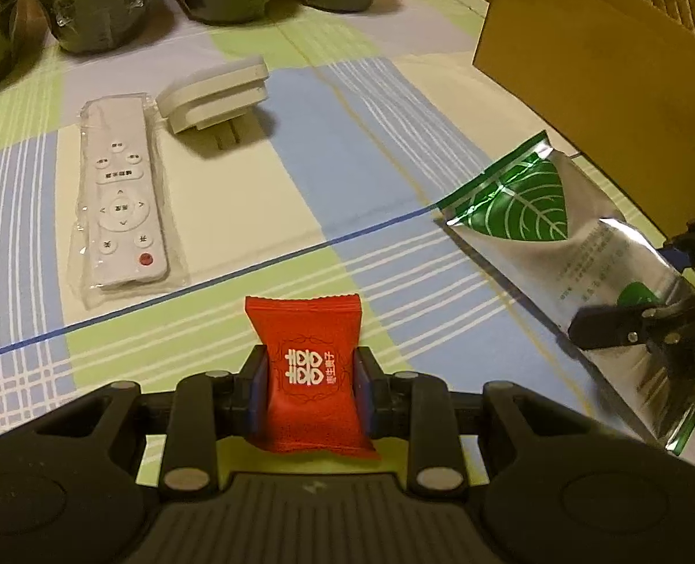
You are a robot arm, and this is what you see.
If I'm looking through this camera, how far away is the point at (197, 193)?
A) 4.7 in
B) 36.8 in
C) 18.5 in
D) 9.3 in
D) 9.3 in
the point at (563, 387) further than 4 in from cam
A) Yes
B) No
A) Yes
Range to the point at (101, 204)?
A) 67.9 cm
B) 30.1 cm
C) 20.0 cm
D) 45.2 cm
C) 20.0 cm
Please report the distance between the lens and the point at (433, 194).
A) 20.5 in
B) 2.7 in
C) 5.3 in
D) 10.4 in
D) 10.4 in
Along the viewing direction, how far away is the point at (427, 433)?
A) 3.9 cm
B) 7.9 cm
B) 7.9 cm
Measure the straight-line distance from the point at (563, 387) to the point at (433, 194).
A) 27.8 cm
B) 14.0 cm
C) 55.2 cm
B) 14.0 cm
